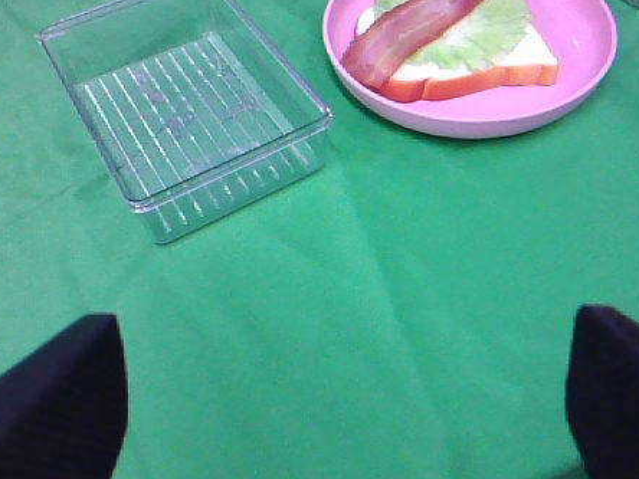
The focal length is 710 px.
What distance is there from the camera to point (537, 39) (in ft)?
1.623

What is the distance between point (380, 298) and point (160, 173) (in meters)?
0.173

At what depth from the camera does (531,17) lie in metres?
0.507

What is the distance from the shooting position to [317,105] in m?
0.438

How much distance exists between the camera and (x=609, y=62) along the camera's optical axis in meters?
0.473

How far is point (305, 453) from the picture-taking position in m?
0.365

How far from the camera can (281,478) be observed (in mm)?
360

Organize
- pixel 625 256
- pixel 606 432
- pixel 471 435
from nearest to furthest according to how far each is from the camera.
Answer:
pixel 606 432 → pixel 471 435 → pixel 625 256

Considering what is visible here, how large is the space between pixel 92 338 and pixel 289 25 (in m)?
0.489

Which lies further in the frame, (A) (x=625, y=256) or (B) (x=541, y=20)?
(B) (x=541, y=20)

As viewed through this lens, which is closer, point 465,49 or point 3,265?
point 3,265

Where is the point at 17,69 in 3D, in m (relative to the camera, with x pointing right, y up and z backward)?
(-0.231, 0.130, -0.546)

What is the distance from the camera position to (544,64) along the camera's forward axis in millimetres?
485

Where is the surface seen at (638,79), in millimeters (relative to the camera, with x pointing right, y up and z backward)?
(231, 115, -502)

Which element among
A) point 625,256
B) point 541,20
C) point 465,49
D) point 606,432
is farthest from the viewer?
point 541,20

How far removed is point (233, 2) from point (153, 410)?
0.937 feet

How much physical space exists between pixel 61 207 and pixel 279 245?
0.146m

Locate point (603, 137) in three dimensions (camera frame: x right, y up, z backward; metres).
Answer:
(0.192, 0.069, -0.472)

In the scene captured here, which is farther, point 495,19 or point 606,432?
point 495,19

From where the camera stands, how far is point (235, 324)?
0.408 metres

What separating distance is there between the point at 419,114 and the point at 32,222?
256mm

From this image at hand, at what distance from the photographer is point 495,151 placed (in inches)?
18.50

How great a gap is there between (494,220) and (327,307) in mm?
118
